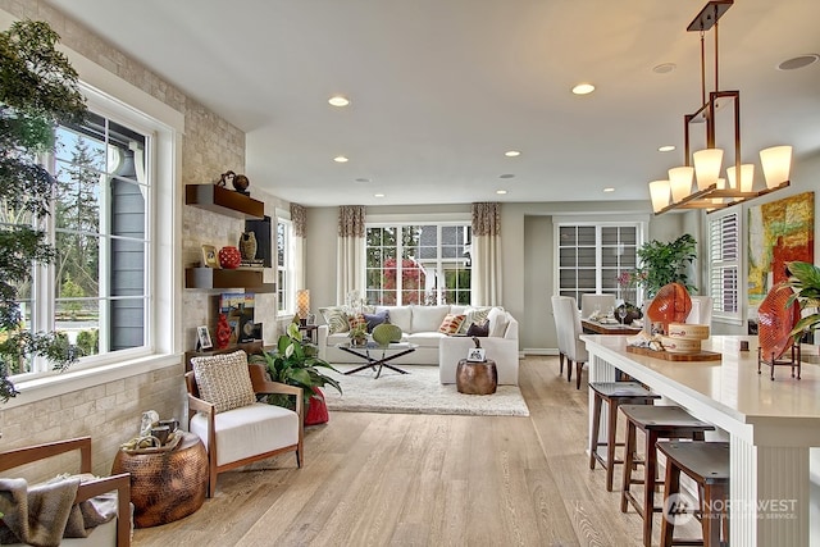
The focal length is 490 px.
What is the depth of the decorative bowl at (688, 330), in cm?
232.4
